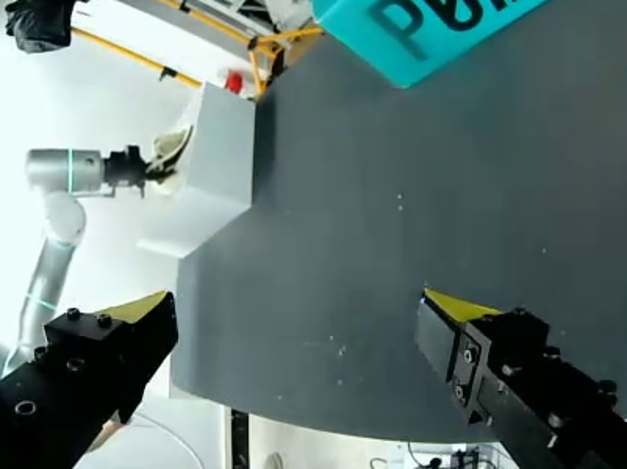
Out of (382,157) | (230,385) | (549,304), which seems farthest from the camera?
(230,385)

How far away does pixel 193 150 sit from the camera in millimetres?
584

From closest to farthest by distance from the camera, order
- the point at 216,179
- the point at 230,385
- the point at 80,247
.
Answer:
the point at 230,385 < the point at 216,179 < the point at 80,247

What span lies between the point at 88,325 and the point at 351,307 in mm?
339

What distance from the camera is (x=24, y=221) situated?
47.74 inches

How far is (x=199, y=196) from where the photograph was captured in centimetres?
58.7

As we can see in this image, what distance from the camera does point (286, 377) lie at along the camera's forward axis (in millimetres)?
443

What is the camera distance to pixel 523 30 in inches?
10.15

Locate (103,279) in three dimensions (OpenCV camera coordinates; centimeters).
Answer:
(-108.2, 27.5, 147.3)

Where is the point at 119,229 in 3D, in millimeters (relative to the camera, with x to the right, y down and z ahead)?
(-1048, 4, 1578)

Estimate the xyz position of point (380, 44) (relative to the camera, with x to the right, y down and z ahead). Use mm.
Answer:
(79, -210, 321)

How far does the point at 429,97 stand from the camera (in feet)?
1.175

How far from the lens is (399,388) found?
12.13 inches

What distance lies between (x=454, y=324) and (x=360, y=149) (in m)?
0.380

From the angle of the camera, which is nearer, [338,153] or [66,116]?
[338,153]

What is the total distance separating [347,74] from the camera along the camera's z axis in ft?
1.625

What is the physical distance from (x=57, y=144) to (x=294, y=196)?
5.547 feet

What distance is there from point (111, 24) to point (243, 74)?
1111 mm

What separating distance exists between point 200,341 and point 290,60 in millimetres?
2202

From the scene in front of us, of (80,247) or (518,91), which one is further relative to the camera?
(80,247)

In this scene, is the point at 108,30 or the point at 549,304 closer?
the point at 549,304

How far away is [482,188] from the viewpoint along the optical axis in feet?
0.946

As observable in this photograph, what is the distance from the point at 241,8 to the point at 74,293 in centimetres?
229.8
